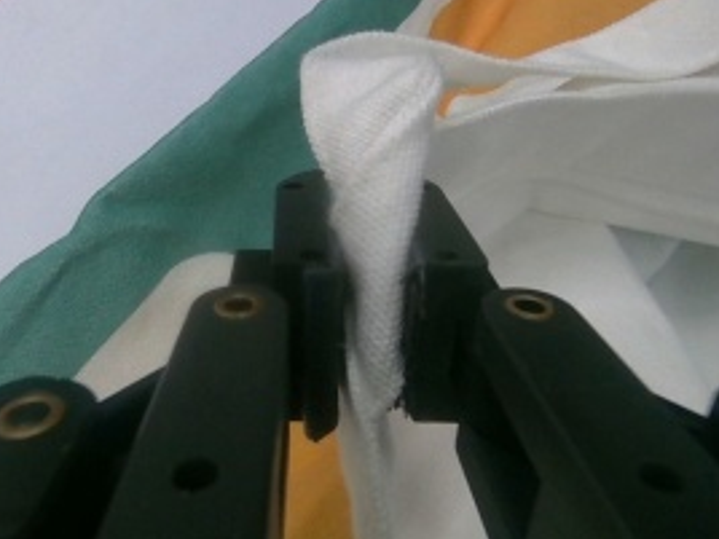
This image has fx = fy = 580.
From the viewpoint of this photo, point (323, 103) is 10.9 centimetres away.
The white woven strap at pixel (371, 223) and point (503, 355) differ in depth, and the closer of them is point (503, 355).
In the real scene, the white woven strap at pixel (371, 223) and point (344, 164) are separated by 1.3 centimetres, point to point.
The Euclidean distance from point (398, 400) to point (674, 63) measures 10.4 centimetres.
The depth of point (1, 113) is 23.3 centimetres.
